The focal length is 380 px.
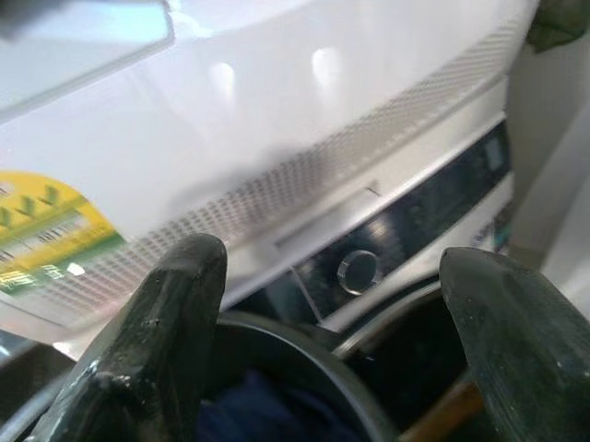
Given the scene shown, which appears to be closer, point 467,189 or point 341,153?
point 341,153

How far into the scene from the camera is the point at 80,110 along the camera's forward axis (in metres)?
0.187

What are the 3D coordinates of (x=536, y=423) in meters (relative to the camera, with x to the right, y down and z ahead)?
(0.040, 0.035, 0.063)

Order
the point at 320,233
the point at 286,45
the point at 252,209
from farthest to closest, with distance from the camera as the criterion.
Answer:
the point at 320,233, the point at 252,209, the point at 286,45

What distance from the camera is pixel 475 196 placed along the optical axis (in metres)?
0.487

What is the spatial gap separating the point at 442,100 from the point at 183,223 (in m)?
0.271

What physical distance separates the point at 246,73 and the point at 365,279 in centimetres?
28.7

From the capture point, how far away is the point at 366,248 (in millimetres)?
426

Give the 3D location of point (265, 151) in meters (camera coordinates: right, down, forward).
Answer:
(-0.025, -0.050, 0.266)

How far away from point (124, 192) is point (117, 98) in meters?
0.058

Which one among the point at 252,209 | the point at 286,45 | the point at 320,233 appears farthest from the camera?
the point at 320,233

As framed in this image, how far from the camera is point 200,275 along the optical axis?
0.078m

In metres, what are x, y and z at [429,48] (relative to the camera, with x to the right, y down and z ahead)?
(0.105, -0.142, 0.301)

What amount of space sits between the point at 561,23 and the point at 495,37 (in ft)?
0.519

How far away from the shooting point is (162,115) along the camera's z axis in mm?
211

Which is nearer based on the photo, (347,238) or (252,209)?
(252,209)

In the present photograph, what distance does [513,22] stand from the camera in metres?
0.351

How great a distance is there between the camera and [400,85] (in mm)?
306

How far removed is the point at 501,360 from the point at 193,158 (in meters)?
0.207

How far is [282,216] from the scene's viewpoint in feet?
1.092

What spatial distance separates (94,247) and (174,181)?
0.066 m

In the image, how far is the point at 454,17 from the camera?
0.299 meters

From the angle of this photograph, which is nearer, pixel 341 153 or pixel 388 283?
pixel 341 153
